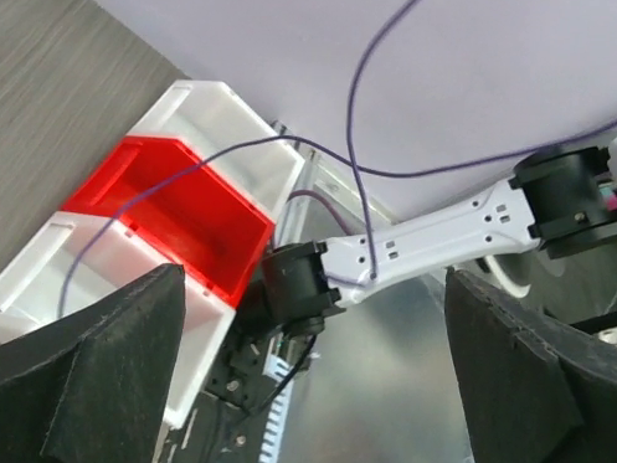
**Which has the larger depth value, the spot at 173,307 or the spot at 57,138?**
The spot at 57,138

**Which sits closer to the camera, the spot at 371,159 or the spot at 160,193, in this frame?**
The spot at 160,193

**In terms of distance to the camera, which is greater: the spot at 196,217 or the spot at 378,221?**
The spot at 378,221

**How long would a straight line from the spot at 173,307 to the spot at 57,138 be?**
About 0.478 metres

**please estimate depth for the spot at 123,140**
About 0.558 metres

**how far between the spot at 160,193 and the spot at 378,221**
About 0.399 metres

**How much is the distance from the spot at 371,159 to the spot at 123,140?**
About 0.393 metres

